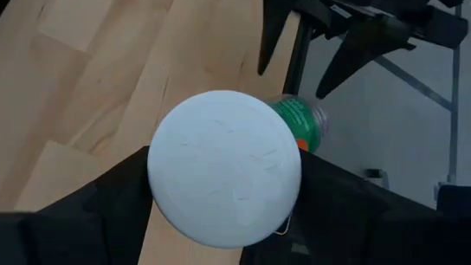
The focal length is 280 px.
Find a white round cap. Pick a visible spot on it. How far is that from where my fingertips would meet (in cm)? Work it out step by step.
Where the fingertips would meet: pixel (221, 160), depth ~ 11.0 cm
White round cap: pixel (224, 169), depth ~ 8.6 cm
Forward = object depth - fingertip depth = 8.6 - 11.0 = -2.4 cm
Right of the fingertips ~ -0.1 cm
Down from the fingertips ~ -0.1 cm
Total distance = sqrt(forward**2 + right**2 + down**2) = sqrt((-2.4)**2 + (-0.1)**2 + (-0.1)**2) = 2.4 cm
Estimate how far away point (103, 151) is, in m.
0.236
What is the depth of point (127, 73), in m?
0.256
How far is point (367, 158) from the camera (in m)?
1.489
